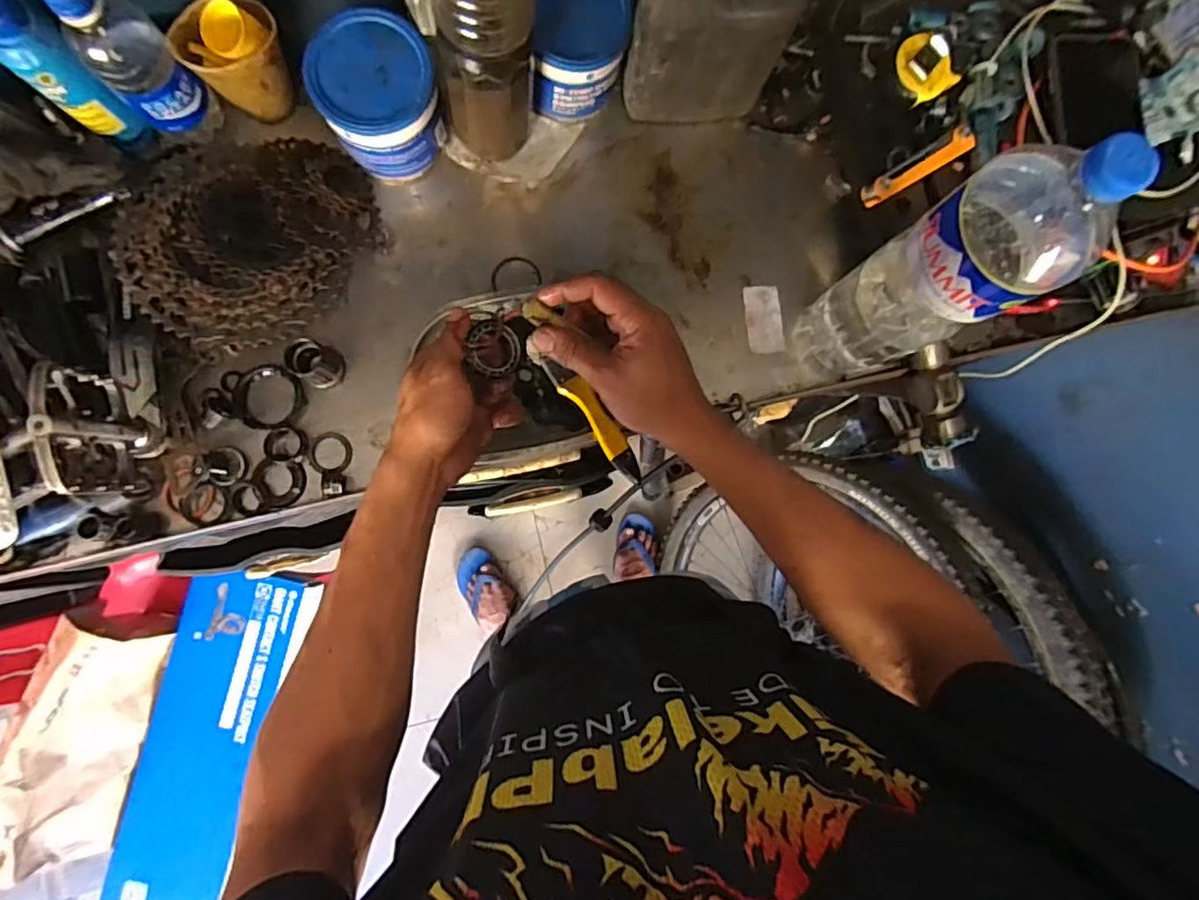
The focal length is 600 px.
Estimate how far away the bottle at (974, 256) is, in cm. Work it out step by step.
Edges: (790, 341), (1160, 157)
True size ≈ 31.6 cm
Size in pixels = √((1160 - 790)² + (341 - 157)²) = 413 px
Depth = focal length × true size / size in pixels = 600 × 31.6 / 413 = 45.9 cm
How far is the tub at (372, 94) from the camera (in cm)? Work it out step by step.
Edges: (378, 8), (378, 180)
True size ≈ 15.5 cm
Size in pixels = 180 - 8 = 172 px
Depth = focal length × true size / size in pixels = 600 × 15.5 / 172 = 54.1 cm
